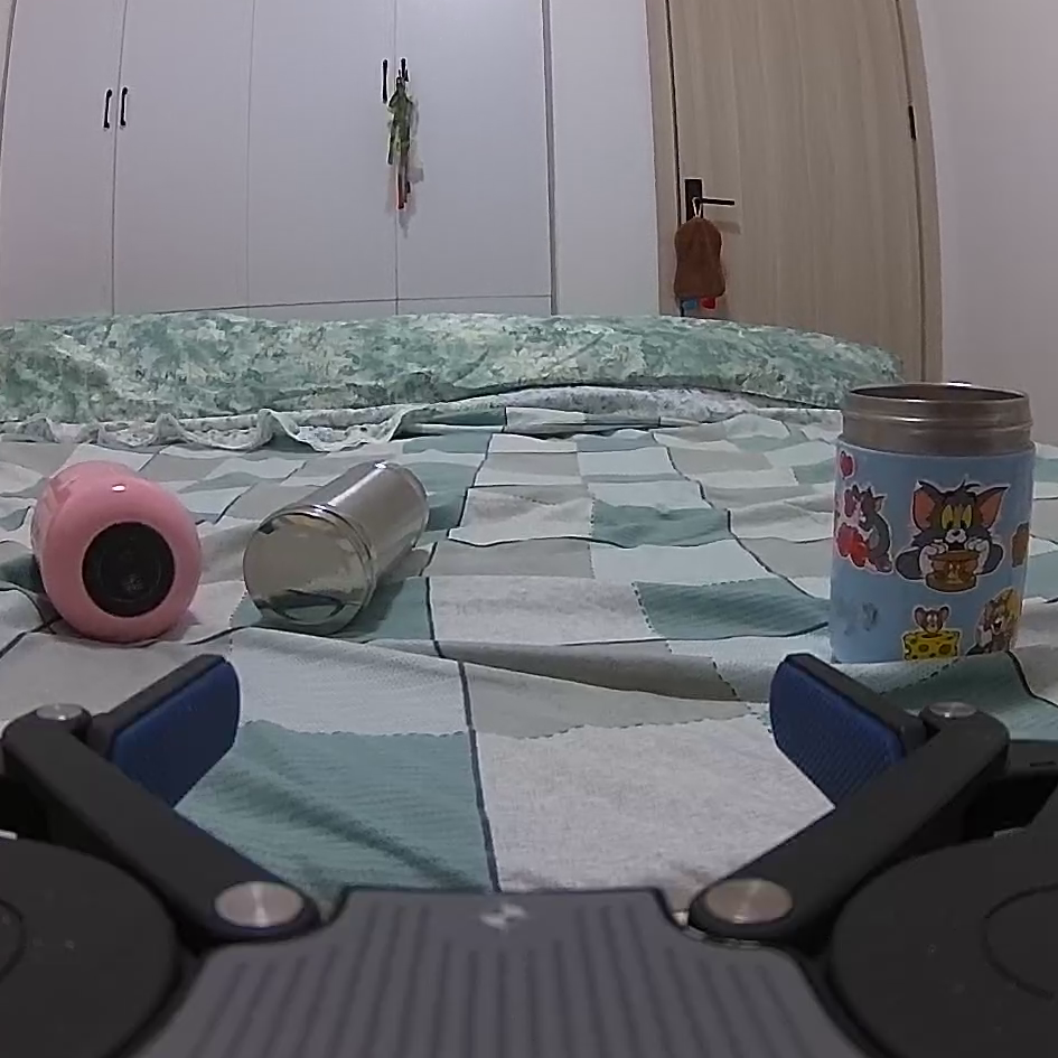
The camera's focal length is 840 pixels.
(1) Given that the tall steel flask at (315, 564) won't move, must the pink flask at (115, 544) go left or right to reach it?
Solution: right
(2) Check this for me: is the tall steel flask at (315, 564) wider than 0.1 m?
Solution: No
